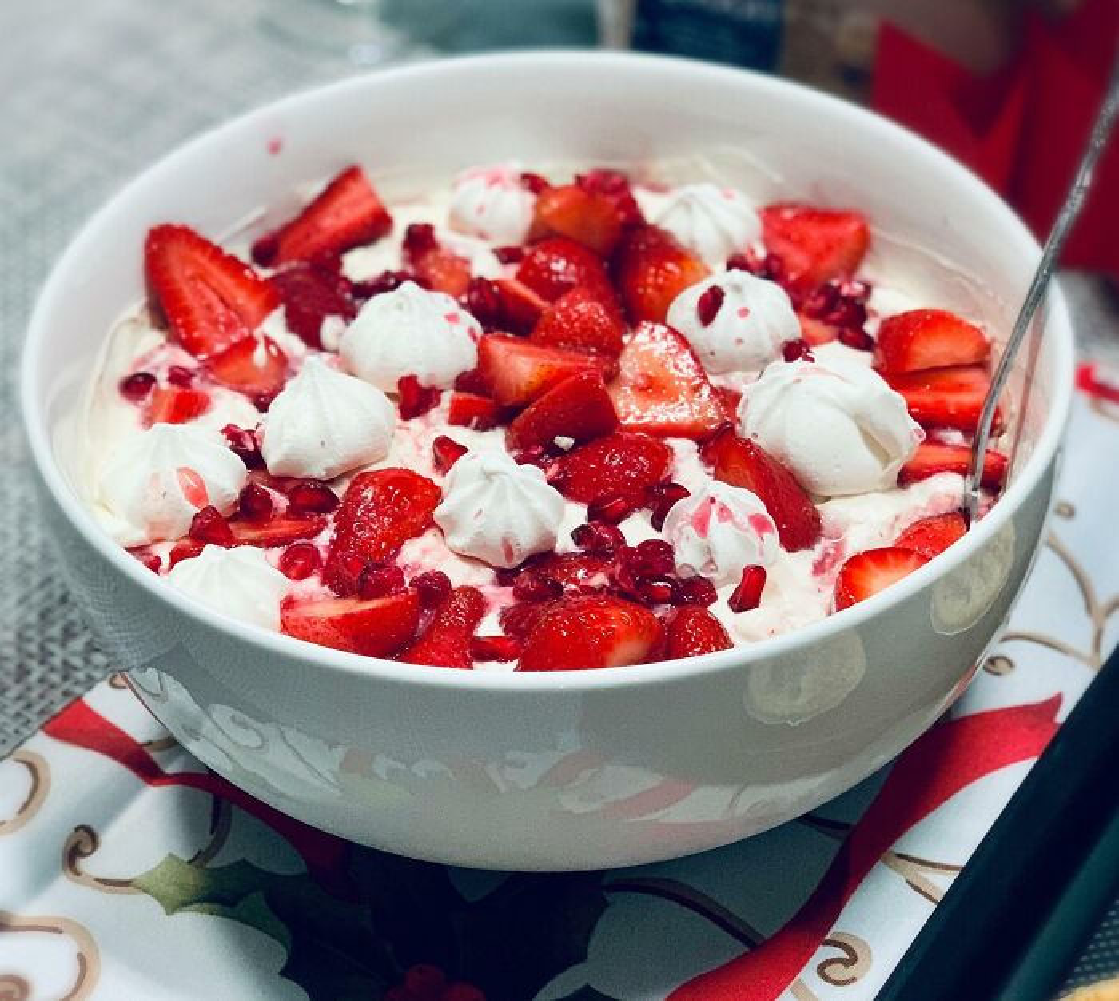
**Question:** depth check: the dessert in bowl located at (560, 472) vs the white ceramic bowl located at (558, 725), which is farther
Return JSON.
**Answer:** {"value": "dessert in bowl"}

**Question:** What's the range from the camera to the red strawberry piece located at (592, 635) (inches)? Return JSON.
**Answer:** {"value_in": 18.2}

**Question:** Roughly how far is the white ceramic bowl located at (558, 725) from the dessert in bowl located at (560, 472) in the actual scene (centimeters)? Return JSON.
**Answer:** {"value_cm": 11.6}

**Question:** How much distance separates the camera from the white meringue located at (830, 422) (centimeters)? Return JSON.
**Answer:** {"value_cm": 52.6}

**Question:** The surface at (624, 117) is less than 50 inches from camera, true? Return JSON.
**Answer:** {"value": true}

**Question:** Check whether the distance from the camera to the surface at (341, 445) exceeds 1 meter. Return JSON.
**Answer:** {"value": false}

